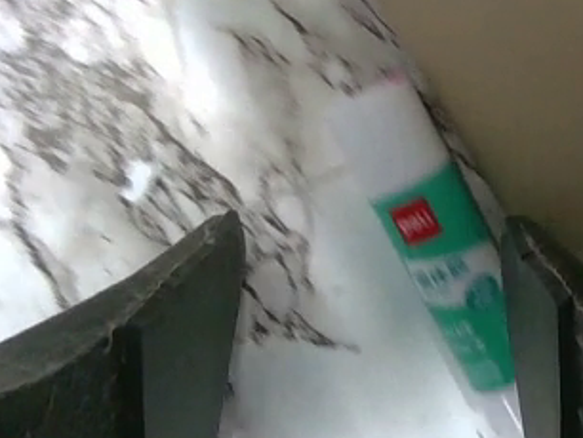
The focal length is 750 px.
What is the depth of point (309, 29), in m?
0.165
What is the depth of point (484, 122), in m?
0.163
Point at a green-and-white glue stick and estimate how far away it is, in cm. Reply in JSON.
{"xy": [399, 159], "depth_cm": 15.1}
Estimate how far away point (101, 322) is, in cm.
9.2
